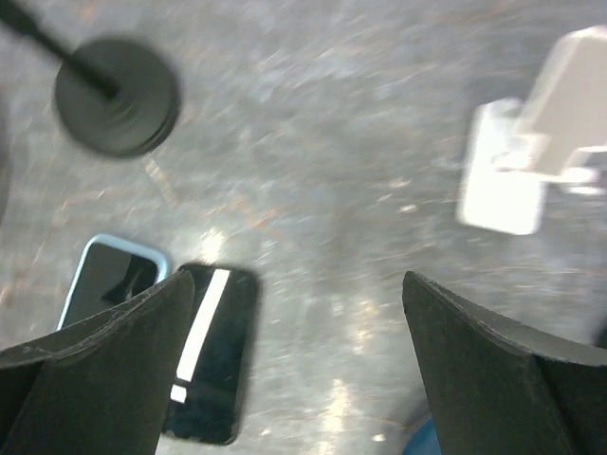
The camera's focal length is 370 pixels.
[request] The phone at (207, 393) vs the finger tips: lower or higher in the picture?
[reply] lower
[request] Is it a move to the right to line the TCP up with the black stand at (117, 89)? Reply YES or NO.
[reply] NO
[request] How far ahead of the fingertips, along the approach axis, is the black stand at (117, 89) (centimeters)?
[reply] approximately 21.7cm
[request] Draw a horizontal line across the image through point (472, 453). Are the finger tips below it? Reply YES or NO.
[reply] NO
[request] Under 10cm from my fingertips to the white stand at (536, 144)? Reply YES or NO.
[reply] NO
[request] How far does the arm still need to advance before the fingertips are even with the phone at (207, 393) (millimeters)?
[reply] approximately 17mm
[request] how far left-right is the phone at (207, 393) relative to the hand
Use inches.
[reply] 3.1in left
